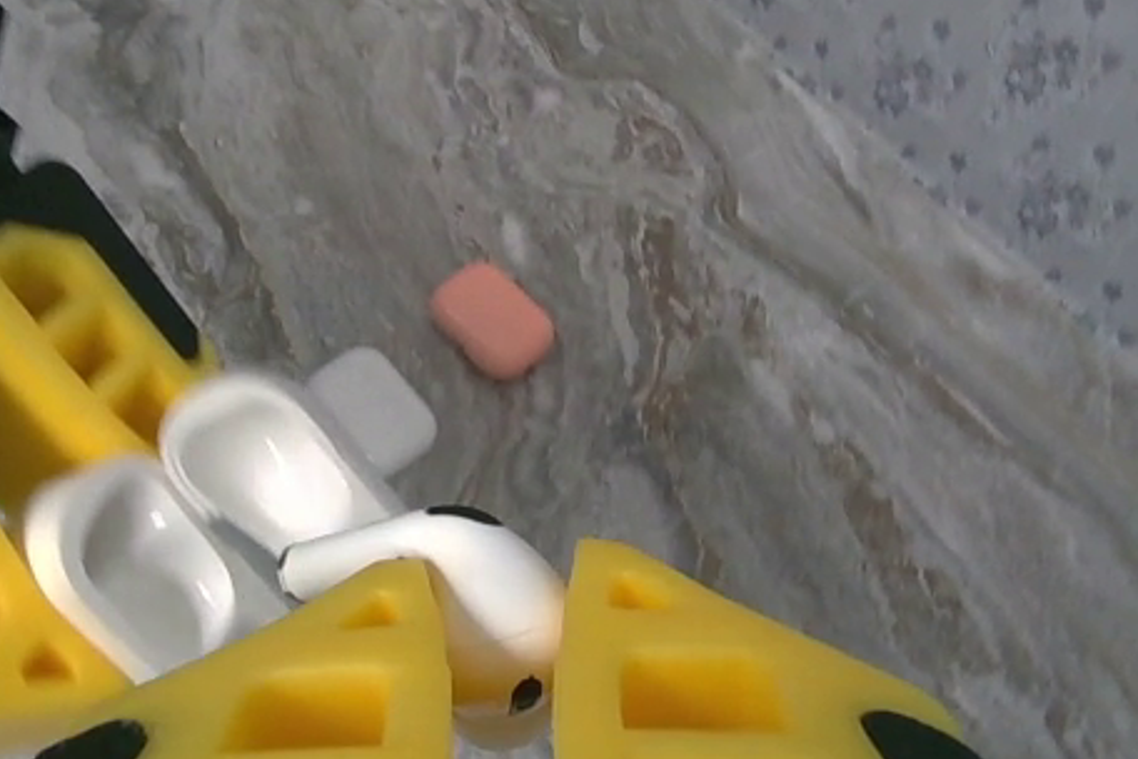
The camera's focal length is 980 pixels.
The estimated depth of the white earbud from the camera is 88 mm.
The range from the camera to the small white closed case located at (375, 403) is 435 mm.
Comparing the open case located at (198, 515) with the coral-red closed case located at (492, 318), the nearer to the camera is the open case.
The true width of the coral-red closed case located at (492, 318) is 61 mm.
